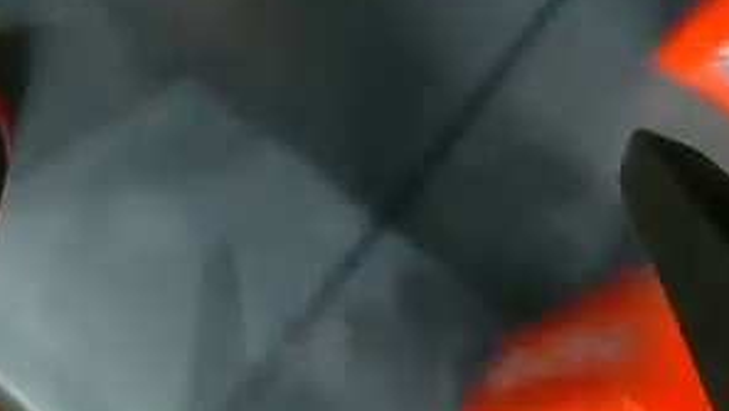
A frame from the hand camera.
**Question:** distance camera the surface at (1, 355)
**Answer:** 0.249 m

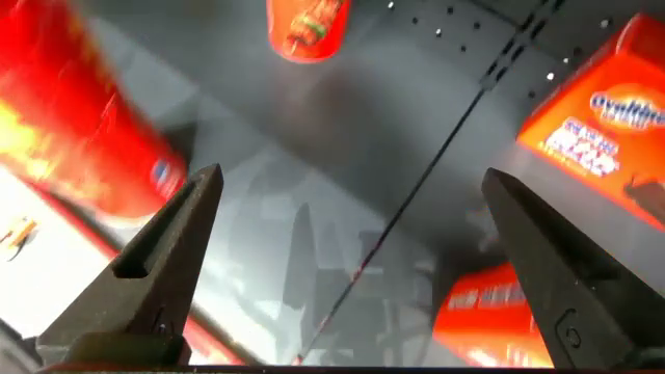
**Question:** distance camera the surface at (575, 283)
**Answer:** 0.076 m

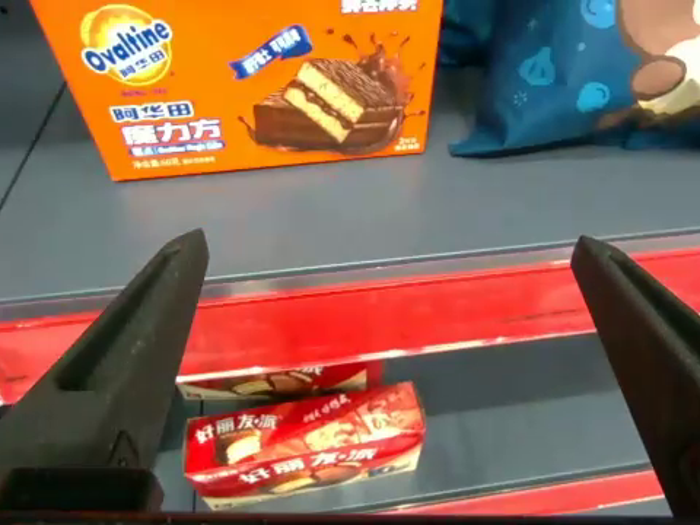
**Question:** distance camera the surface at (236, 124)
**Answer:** 0.252 m

